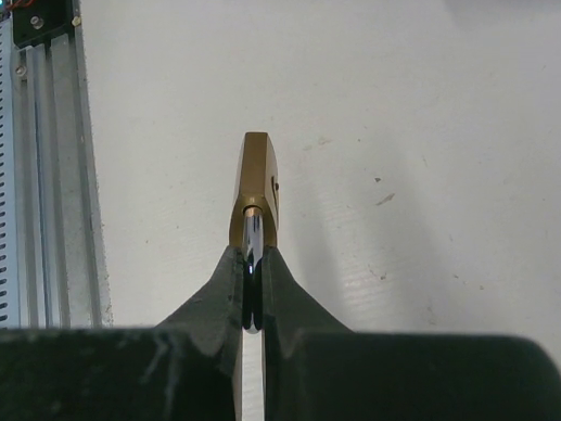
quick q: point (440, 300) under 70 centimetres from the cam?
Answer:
yes
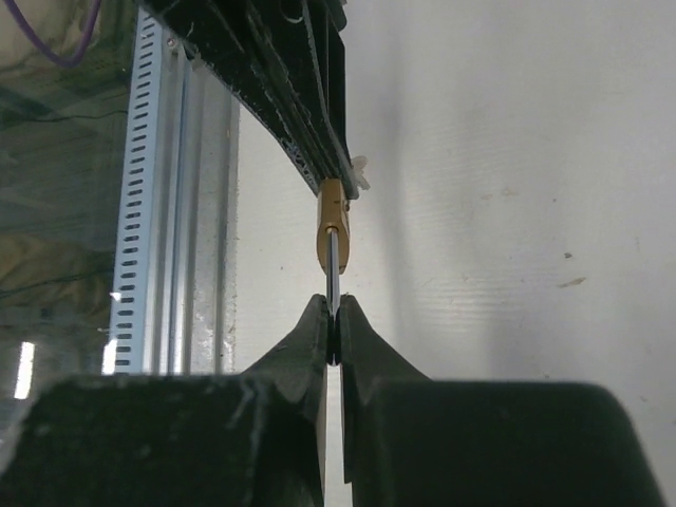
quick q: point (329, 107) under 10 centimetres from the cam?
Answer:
no
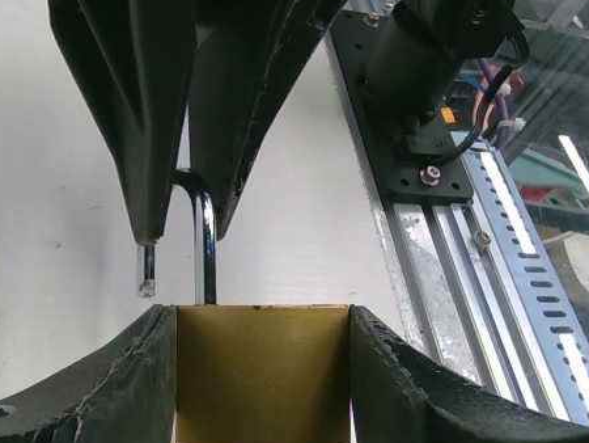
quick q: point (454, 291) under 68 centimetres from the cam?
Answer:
yes
